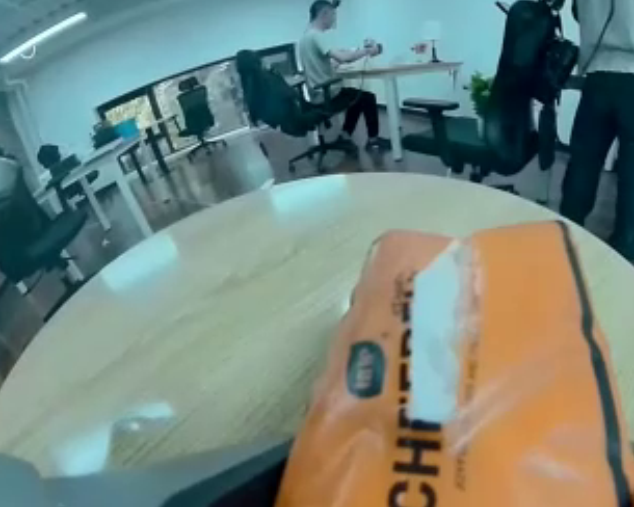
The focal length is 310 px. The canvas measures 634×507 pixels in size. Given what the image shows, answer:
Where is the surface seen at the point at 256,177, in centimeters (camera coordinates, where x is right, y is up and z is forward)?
(-63.2, 77.0, 344.1)

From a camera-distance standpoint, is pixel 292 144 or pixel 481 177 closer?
pixel 481 177

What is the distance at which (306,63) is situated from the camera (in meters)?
2.673

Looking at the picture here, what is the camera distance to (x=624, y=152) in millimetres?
764

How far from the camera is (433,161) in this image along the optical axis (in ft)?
8.569

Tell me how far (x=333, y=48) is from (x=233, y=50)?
4.023 meters

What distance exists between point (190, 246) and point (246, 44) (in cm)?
658.1

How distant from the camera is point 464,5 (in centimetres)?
266.5

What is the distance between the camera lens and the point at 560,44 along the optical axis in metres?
0.816

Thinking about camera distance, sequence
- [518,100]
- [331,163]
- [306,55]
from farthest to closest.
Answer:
[331,163]
[306,55]
[518,100]

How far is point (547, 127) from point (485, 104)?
0.295 meters

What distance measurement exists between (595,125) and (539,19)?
46.0cm

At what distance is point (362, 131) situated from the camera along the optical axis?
3.487 metres

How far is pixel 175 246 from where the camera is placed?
36.7cm

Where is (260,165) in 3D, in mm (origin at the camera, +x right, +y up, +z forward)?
(-664, 1000, 3822)

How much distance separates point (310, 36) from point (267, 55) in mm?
4179

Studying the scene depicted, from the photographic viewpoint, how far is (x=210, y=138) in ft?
20.141

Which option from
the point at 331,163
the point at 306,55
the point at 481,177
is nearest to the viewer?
the point at 481,177

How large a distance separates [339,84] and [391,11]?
2198mm

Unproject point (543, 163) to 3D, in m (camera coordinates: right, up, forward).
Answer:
(0.923, 0.427, 1.094)

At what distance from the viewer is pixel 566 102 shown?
1.974m

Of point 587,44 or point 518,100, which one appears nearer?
point 587,44

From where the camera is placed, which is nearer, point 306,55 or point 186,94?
point 306,55
